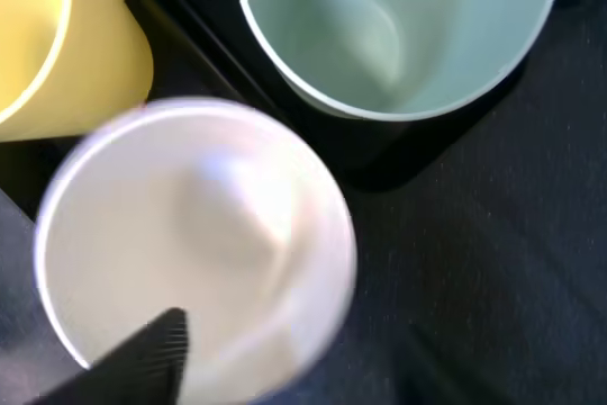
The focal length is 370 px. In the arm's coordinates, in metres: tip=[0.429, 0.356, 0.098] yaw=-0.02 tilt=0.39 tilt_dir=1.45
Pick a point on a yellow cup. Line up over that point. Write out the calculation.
Yellow cup: pixel (50, 80)
Going straight down, the gripper lands at: (285, 256)
Gap right in the image ≈ -0.055 m
Gap up in the image ≈ 0.058 m
Image right, in the arm's axes = (cos(yaw), sin(yaw)) = (cos(-0.02), sin(-0.02)) = (1.000, -0.020)
Image up, in the arm's axes = (-sin(yaw), cos(yaw)) = (0.020, 1.000)
Move = gap right × image right + gap up × image up = -0.055 × (1.000, -0.020) + 0.058 × (0.020, 1.000) = (-0.054, 0.059) m
New position = tip + move = (0.429, 0.356) + (-0.054, 0.059) = (0.375, 0.415) m
Distance to move = √((-0.054)² + 0.059²) = 0.080 m
Lined up to begin with (within 0.02 m)? 0.080 ≥ 0.02, so no
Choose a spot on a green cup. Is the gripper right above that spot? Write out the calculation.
Green cup: pixel (382, 60)
Going straight down, the gripper lands at: (285, 256)
Gap right in the image ≈ 0.042 m
Gap up in the image ≈ 0.089 m
Image right, in the arm's axes = (cos(yaw), sin(yaw)) = (cos(-0.02), sin(-0.02)) = (1.000, -0.020)
Image up, in the arm's axes = (-sin(yaw), cos(yaw)) = (0.020, 1.000)
Move = gap right × image right + gap up × image up = 0.042 × (1.000, -0.020) + 0.089 × (0.020, 1.000) = (0.044, 0.088) m
New position = tip + move = (0.429, 0.356) + (0.044, 0.088) = (0.473, 0.444) m
Distance to move = √(0.044² + 0.088²) = 0.098 m
Lined up (within 0.02 m)? 0.098 ≥ 0.02, so no
